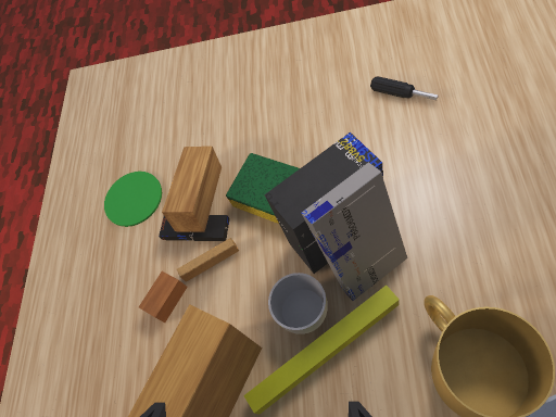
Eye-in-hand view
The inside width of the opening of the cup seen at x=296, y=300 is 5.7 centimeters.
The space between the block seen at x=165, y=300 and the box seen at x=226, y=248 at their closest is 0.4 centimeters.
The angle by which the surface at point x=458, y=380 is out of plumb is 90°.
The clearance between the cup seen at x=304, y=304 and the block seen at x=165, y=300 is 12.0 centimeters.
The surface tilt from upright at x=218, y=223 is 89°.
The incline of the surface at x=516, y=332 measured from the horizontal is 90°.
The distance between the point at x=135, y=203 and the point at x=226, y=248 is 16.7 centimeters.
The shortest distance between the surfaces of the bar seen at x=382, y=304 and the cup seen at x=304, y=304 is 0.9 centimeters.
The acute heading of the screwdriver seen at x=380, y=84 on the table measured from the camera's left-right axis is 27°.
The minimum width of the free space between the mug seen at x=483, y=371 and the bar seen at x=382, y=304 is 2.8 centimeters.
